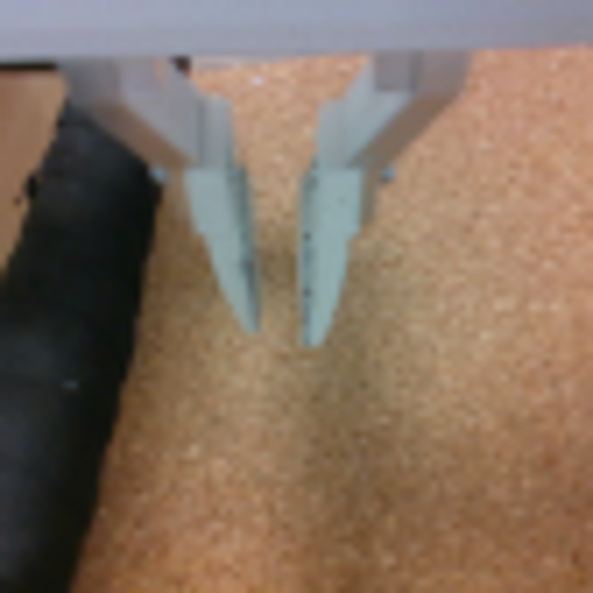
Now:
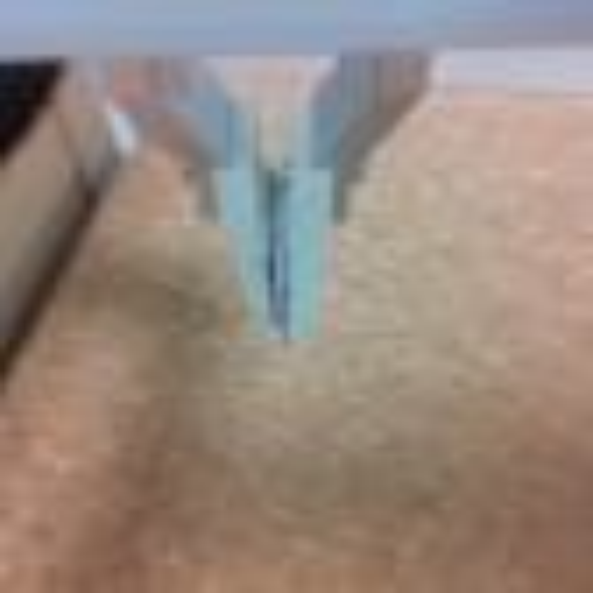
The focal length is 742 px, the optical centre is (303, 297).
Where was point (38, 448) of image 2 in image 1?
out of view
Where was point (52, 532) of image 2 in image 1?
out of view
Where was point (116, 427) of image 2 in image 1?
out of view
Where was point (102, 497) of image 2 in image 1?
out of view
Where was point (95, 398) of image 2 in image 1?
out of view
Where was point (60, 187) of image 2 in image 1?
out of view
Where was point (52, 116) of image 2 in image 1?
out of view
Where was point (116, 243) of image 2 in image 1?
out of view
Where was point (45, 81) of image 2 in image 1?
out of view
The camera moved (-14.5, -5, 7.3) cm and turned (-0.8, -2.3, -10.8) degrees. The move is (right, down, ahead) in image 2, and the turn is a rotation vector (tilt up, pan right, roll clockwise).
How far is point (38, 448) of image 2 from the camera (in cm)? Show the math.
Match in image 1: out of view, so can't triangulate
Depth ≈ 28.3 cm
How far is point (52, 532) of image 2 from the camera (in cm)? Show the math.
Match in image 1: out of view, so can't triangulate
Depth ≈ 26.3 cm
